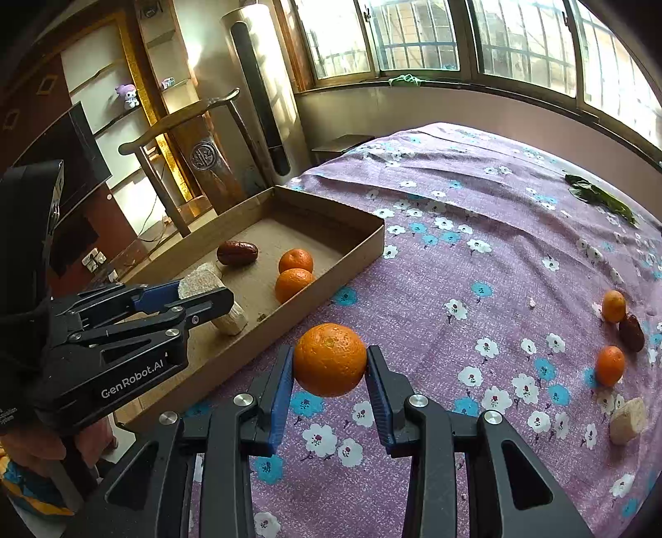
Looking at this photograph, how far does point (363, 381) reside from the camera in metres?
0.17

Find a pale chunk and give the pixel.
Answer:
[628,419]

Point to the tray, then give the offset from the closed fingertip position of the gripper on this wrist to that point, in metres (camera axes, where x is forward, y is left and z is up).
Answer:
(352, 257), offset (0.092, -0.021, 0.061)

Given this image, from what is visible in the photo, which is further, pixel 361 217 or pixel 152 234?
pixel 152 234

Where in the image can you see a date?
(632,332)

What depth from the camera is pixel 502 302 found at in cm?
18.9

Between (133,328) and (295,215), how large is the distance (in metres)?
0.28

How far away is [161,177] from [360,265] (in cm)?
202.8

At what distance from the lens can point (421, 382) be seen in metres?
0.16

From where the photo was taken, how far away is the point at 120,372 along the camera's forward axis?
0.224 ft

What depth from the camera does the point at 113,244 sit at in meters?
1.46

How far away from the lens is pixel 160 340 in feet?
0.29

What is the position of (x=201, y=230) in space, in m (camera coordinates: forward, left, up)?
(0.315, 0.174, 0.076)

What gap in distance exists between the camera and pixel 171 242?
145.5cm

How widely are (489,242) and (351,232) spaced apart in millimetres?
162

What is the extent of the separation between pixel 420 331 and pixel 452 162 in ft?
1.22

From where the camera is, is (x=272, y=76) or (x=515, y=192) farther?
(x=272, y=76)

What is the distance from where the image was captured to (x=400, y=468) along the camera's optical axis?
0.410ft

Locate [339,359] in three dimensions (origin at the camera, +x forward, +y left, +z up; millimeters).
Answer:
(107, -5, -32)

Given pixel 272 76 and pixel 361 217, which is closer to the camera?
pixel 361 217

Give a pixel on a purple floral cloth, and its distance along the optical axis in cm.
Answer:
(476, 232), 25.8 cm
